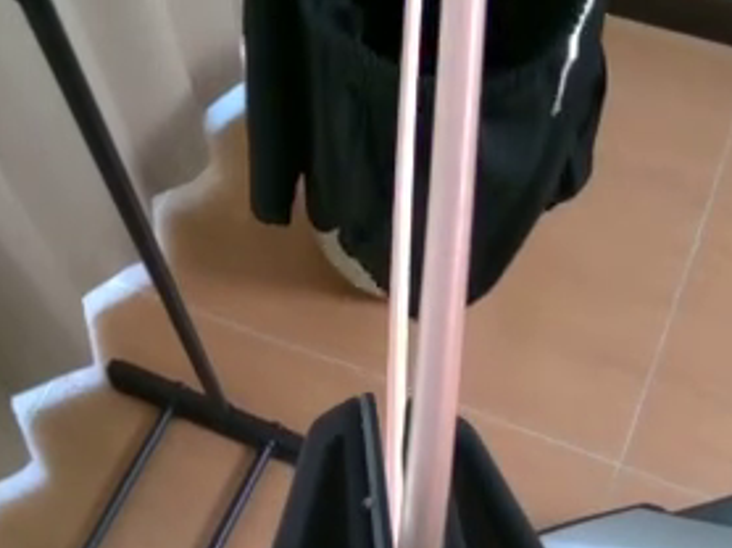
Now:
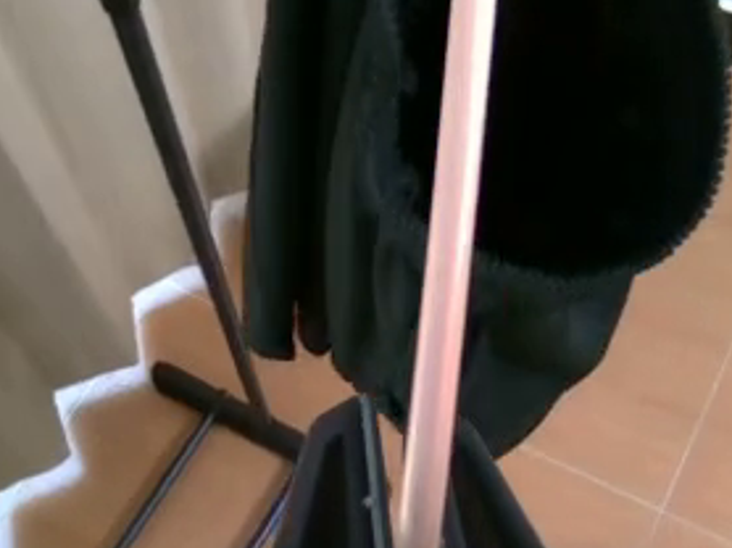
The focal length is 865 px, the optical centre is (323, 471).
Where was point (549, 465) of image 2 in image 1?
[512, 432]
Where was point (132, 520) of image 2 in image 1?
[99, 518]
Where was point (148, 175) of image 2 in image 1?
[83, 171]
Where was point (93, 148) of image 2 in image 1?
[24, 147]
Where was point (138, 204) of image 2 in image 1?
[75, 201]
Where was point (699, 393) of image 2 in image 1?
[647, 349]
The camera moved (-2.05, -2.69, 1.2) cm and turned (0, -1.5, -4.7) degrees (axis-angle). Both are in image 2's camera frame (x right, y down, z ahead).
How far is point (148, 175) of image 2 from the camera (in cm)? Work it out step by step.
Match in image 1: (83, 171)
Lens distortion: small
Corrected for the turn = (83, 171) rotated by (0, 1.5, 4.7) degrees = (132, 155)
Disparity in y = 155 - 175 = -20 px
Pixels from centre = 155 - 471 = -316 px
Depth = (focal length * move down - pixels from centre * move ahead) / disparity = (865 * (-2.69) - (-316) * 1.2) / (-20) = (-2326.85 - (-379.2)) / (-20) = -1947.65 / (-20) = 97.4 cm
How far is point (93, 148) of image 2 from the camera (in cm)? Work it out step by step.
Match in image 1: (24, 147)
Lens distortion: small
Corrected for the turn = (24, 147) rotated by (0, 1.5, 4.7) degrees = (76, 127)
Disparity in y = 127 - 148 = -21 px
Pixels from centre = 127 - 471 = -344 px
Depth = (focal length * move down - pixels from centre * move ahead) / disparity = (865 * (-2.69) - (-344) * 1.2) / (-21) = (-2326.85 - (-412.8)) / (-21) = -1914.05 / (-21) = 91.1 cm
